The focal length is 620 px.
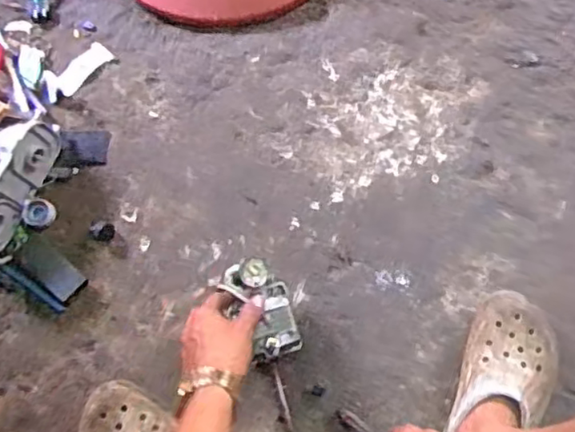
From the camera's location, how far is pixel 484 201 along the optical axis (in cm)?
83.2

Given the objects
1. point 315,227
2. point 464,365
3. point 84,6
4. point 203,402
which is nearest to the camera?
point 203,402

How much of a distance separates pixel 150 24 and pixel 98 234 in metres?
0.321

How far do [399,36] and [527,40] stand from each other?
194 mm

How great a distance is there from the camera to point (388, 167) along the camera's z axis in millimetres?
853

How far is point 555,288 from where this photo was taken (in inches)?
31.90

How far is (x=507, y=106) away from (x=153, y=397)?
611mm

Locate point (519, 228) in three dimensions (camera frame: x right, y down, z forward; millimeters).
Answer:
(320, 17, 832)

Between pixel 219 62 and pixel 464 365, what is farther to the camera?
pixel 219 62

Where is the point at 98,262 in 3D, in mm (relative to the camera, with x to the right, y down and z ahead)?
(-241, 56, 837)

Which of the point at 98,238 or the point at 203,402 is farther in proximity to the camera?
the point at 98,238

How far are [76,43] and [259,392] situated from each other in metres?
0.549

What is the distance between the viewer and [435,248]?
821mm

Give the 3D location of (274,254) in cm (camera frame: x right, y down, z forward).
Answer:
(-1.5, 4.8, 83.3)

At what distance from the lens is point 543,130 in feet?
2.816

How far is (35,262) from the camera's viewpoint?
829 millimetres

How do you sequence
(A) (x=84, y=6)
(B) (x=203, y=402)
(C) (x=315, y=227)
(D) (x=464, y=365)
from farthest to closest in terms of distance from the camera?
1. (A) (x=84, y=6)
2. (C) (x=315, y=227)
3. (D) (x=464, y=365)
4. (B) (x=203, y=402)

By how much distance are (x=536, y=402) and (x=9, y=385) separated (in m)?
0.622

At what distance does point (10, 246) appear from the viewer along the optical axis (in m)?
0.823

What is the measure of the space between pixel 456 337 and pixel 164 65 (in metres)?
0.557

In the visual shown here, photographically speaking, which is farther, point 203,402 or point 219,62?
point 219,62

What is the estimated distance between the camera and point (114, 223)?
33.33 inches

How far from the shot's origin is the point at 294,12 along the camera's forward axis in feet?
3.035
